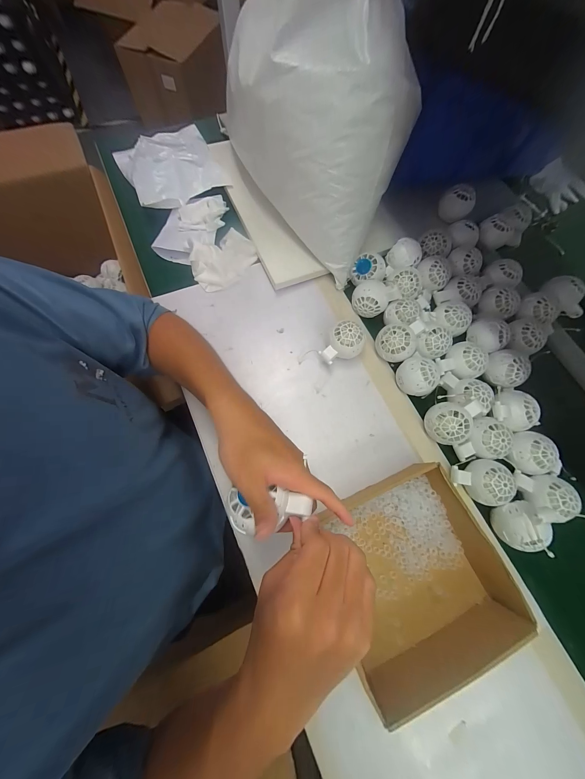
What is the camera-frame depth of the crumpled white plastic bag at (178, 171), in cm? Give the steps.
Edge pixels: (135, 191), (208, 146)
Physical size parallel to the image plane ≈ 18.2 cm
Apparent size = sqrt((208 - 135)^2 + (191 - 146)^2) = 86 px
Focal length ≈ 260 px
Distance from the camera = focal length * physical size / apparent size = 260 * 18.2 / 86 = 55.0 cm
